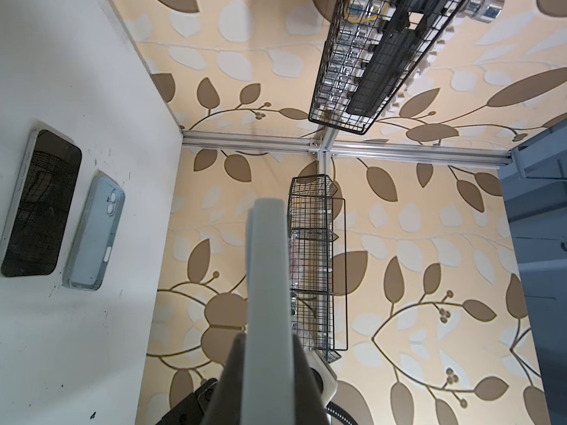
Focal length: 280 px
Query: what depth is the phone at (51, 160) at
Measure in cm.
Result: That's 32 centimetres.
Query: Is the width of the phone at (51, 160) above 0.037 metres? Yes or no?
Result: yes
